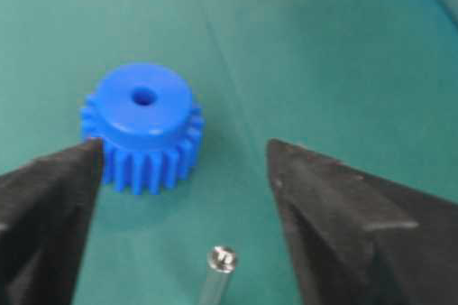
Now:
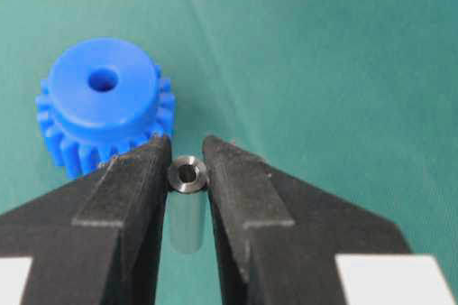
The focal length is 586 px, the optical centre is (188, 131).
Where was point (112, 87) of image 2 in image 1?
[151, 102]
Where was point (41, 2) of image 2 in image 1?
[88, 35]
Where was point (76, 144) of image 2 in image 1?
[114, 149]
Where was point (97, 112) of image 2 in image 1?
[137, 121]
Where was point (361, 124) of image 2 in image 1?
[366, 167]
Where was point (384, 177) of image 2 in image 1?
hidden
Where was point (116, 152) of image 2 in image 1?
[148, 160]
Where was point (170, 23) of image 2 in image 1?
[201, 64]
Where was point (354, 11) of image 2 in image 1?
[364, 72]
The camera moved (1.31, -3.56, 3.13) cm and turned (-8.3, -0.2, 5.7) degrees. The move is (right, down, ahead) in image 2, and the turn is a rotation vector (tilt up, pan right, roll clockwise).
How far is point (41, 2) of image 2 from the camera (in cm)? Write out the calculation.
Match in image 1: (88, 35)
Lens distortion: small
With the camera's turn undone = (88, 35) rotated by (8.3, 0.2, -5.7) degrees = (73, -44)
Disparity in y = -44 − 2 = -46 px
Pixels from centre = -44 − 131 = -175 px
Depth = (focal length × move down − pixels from centre × move ahead) / disparity = (586 × (-3.56) − (-175) × 3.13) / (-46) = (-2086.16 − (-547.75)) / (-46) = -1538.41 / (-46) = 33.4 cm
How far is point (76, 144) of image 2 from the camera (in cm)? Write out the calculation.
Match in image 1: (114, 149)
Lens distortion: small
With the camera's turn undone = (114, 149) rotated by (8.3, 0.2, -5.7) degrees = (114, 71)
Disparity in y = 71 − 144 = -73 px
Pixels from centre = 71 − 131 = -60 px
Depth = (focal length × move down − pixels from centre × move ahead) / disparity = (586 × (-3.56) − (-60) × 3.13) / (-73) = (-2086.16 − (-187.8)) / (-73) = -1898.36 / (-73) = 26.0 cm
